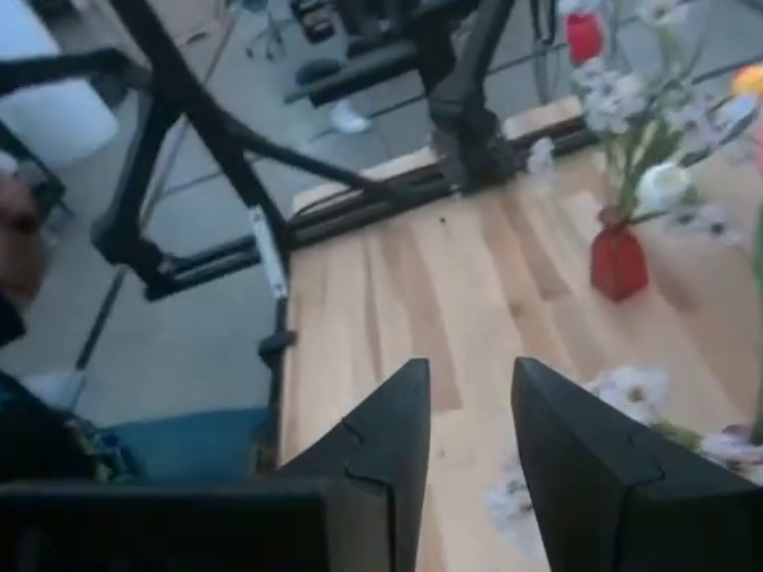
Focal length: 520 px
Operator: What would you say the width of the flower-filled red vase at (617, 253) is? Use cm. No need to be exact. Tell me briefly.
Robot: Just about 6 centimeters.
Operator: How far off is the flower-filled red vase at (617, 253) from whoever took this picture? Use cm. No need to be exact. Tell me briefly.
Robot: 60 centimeters from the camera.
